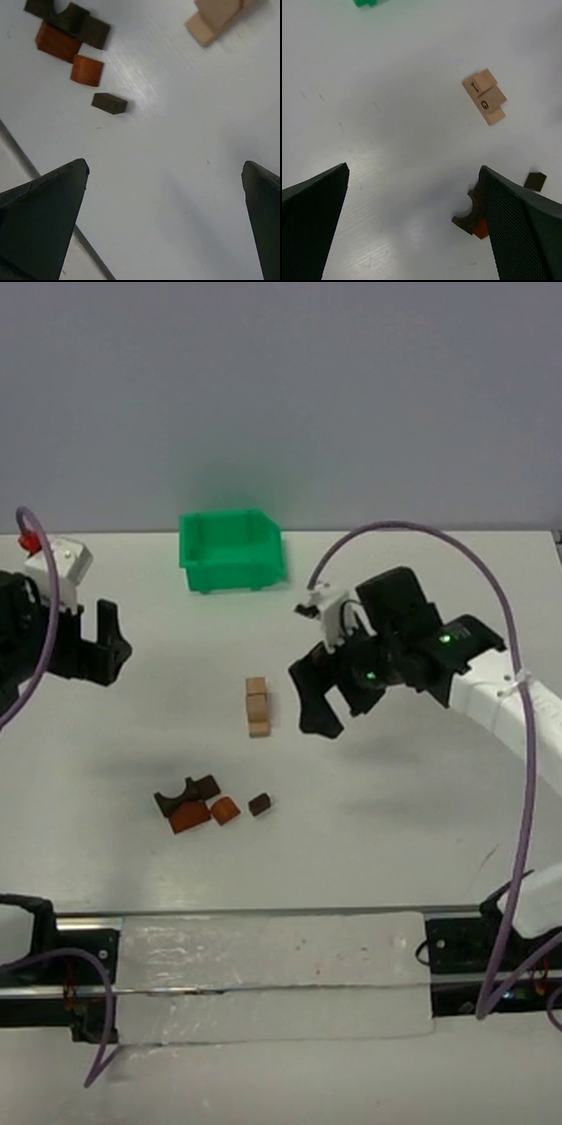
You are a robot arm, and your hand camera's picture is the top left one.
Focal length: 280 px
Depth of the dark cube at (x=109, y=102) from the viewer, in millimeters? 298 mm
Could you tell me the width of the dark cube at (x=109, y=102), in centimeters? 2.0 cm
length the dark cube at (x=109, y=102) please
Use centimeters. 3.7 cm
